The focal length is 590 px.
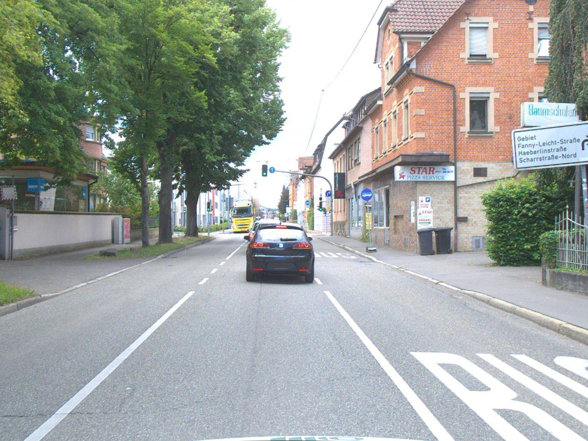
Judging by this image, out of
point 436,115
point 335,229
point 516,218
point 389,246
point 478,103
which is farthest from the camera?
point 335,229

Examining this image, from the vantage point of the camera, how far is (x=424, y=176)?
82.8ft

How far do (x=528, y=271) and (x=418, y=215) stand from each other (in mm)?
9037

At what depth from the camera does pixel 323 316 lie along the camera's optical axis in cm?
946

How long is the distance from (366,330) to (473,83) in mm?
19704

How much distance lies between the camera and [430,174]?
82.7ft

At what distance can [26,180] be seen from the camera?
117 ft

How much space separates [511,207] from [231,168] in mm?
29214

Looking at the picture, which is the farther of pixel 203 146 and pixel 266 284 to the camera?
pixel 203 146

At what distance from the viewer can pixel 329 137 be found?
70.7 m

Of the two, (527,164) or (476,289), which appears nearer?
(527,164)

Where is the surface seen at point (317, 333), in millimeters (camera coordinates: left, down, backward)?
(-318, 1463, -8035)

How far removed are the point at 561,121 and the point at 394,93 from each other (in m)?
17.4

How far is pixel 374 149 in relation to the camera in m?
35.7

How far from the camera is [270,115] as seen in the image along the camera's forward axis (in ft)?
155

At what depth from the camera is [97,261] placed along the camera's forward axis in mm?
22274

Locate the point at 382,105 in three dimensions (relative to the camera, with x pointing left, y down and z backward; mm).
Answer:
(-4918, -6088, -32902)

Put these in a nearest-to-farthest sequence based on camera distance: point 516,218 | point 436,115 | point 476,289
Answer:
point 476,289
point 516,218
point 436,115

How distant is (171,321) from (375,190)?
27.0 m

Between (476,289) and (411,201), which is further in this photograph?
(411,201)

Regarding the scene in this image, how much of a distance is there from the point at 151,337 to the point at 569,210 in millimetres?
14892

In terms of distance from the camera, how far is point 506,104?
25613 mm

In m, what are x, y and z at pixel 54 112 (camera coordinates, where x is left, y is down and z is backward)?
(8.10, -3.48, -19.99)
